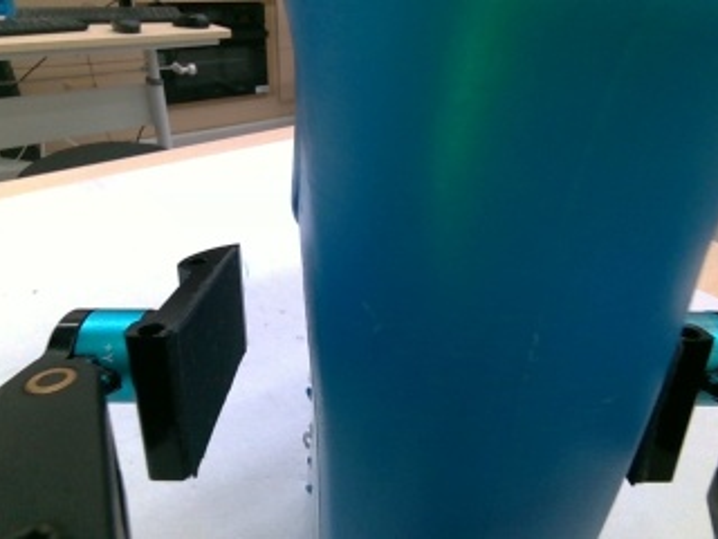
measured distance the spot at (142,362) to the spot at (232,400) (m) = 0.128
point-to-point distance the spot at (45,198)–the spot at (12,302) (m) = 0.129
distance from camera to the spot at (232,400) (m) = 0.195
